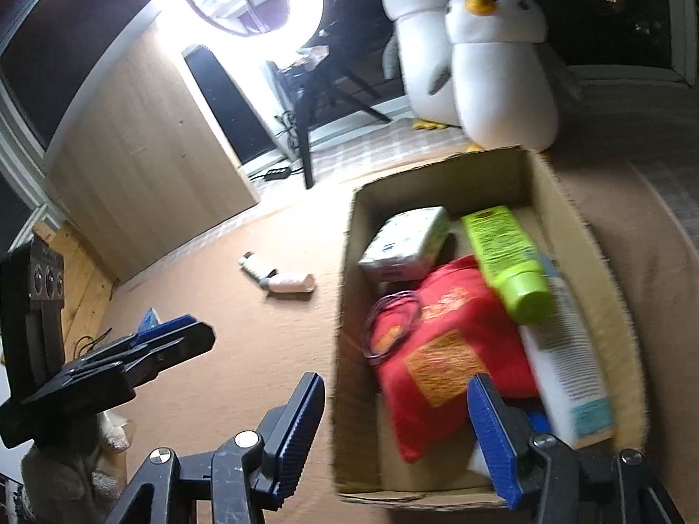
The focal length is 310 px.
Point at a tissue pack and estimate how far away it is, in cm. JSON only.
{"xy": [405, 242], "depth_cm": 23.6}
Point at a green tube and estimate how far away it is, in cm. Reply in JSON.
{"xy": [509, 262], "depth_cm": 19.8}
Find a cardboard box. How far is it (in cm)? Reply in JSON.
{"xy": [601, 262], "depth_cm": 16.0}
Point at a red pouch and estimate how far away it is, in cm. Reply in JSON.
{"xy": [443, 352], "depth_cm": 17.6}
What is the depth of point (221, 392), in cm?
29.1
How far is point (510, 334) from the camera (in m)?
0.188
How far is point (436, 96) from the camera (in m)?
0.360
